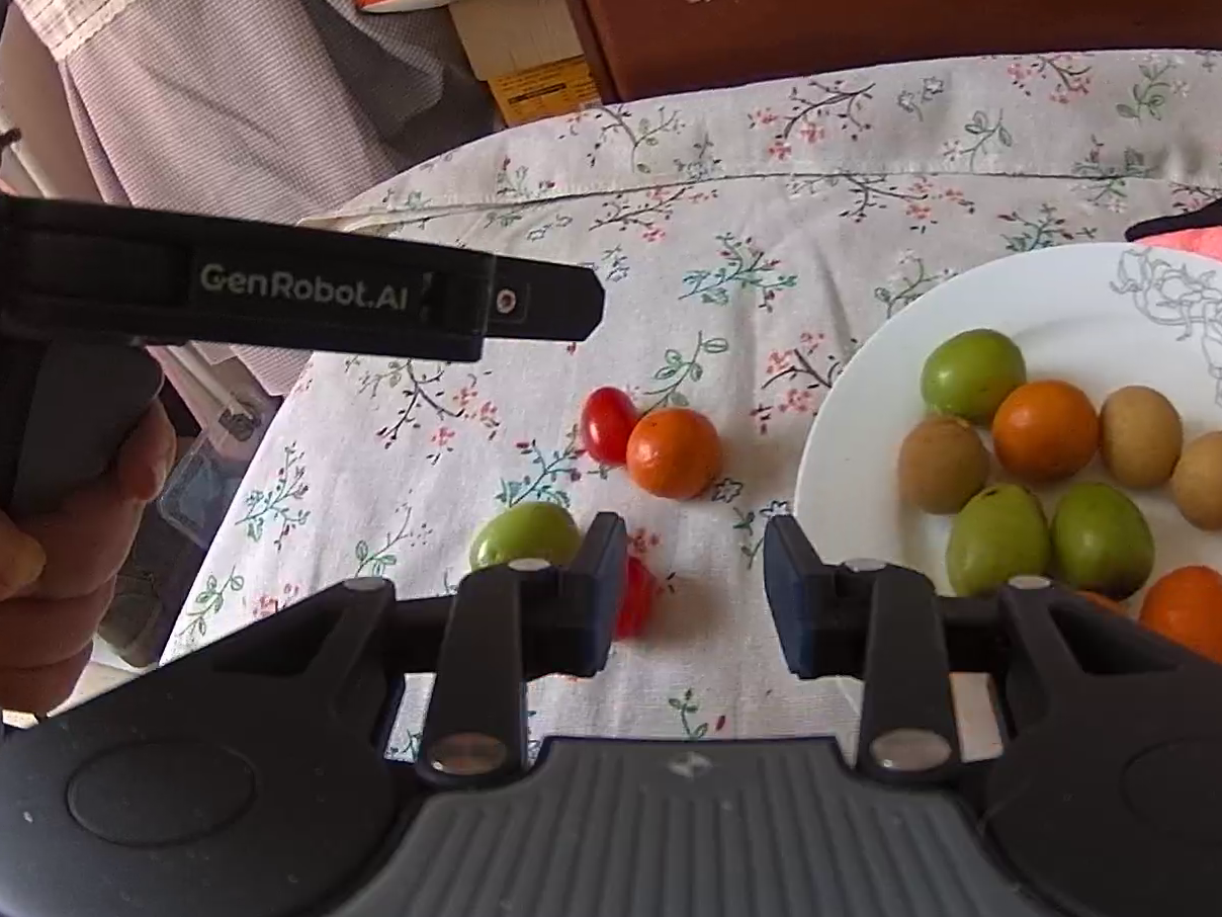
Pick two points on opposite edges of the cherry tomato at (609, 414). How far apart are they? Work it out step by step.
Real size ≈ 2.6 cm
Edge pixels: (595, 460), (618, 389)
Apparent size = √((618 − 595)² + (460 − 389)²) = 75 px
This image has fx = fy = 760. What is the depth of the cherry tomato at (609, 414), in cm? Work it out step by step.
Distance from the camera = focal length × real size / apparent size = 760 × 2.6 / 75 = 26.3 cm
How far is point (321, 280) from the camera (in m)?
0.112
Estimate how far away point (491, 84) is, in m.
0.563
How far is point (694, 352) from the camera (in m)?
0.283
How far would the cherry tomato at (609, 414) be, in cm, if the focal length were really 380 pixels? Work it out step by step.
Distance from the camera = focal length × real size / apparent size = 380 × 2.6 / 75 = 13.2 cm
